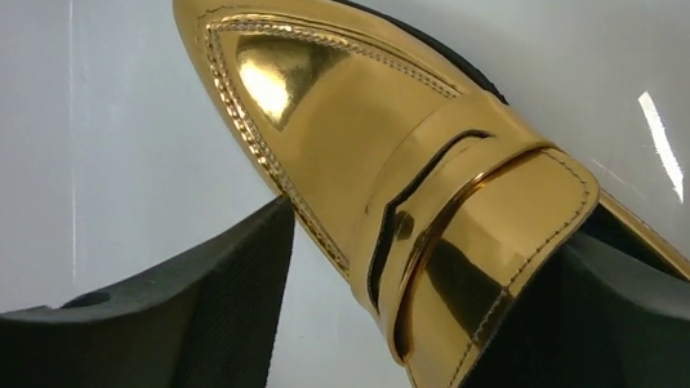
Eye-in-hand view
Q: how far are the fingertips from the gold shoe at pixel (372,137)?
I'd put it at 2.1 centimetres.
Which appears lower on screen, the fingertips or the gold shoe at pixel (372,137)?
The fingertips are lower in the camera image.
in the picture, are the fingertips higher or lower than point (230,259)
The fingertips are higher in the picture.
